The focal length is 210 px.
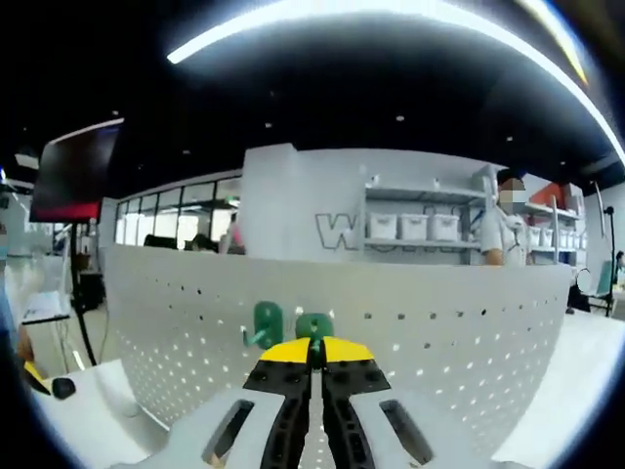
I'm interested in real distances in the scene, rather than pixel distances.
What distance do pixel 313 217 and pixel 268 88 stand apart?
175.1 cm

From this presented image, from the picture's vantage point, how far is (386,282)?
14.2cm

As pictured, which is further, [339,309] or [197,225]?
[197,225]

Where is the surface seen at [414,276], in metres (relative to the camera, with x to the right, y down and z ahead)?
(0.072, 0.025, 0.138)

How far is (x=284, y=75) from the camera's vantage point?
5.410ft

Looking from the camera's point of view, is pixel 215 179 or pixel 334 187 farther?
pixel 215 179

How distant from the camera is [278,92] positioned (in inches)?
75.01

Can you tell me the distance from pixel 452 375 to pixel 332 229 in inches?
100.72

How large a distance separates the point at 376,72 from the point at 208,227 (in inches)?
144.92

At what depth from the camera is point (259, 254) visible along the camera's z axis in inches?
103.73

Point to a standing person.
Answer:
[505, 234]

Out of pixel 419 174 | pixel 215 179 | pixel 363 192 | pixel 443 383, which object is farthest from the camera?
pixel 215 179

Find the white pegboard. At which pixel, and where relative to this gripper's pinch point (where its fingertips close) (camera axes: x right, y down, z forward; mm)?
[439,342], offset (88, 26, 2)

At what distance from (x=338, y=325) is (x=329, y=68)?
7.486ft

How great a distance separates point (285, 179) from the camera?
8.724 ft

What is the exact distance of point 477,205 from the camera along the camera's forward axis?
2146mm

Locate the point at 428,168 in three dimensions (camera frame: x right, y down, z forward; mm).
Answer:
(1516, -989, 2387)

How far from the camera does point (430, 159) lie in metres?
2.39

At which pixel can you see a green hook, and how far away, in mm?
(313, 328), 123 mm

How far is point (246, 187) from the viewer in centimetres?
273.8
